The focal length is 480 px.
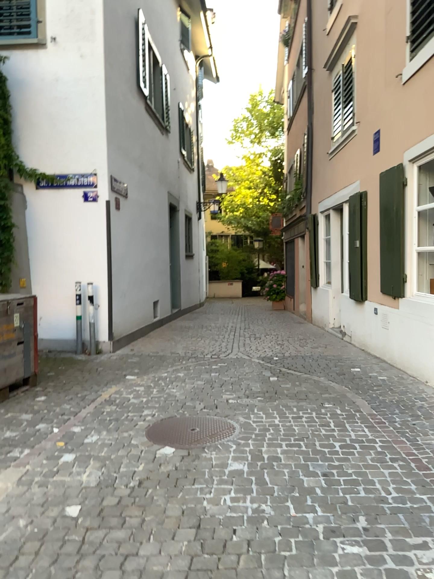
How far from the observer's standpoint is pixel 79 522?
7.90 ft

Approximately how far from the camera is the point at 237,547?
6.99ft

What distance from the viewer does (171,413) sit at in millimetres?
4066

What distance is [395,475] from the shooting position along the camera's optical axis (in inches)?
111

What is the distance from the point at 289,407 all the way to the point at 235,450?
1.09 metres

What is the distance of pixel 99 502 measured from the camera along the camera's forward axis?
2607 millimetres

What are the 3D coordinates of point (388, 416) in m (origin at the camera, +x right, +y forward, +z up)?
(1.40, 3.92, -1.07)

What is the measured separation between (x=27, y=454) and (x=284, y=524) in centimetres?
189

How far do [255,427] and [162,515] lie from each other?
1.38m

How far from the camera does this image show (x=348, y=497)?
8.33ft

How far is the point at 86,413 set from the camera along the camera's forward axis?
4102 mm

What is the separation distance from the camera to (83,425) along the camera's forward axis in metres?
3.83

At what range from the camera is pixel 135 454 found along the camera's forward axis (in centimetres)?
322

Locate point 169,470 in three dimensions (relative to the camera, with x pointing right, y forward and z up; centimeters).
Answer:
(-28, 296, -114)

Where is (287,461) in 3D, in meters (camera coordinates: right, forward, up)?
(0.45, 3.04, -1.12)
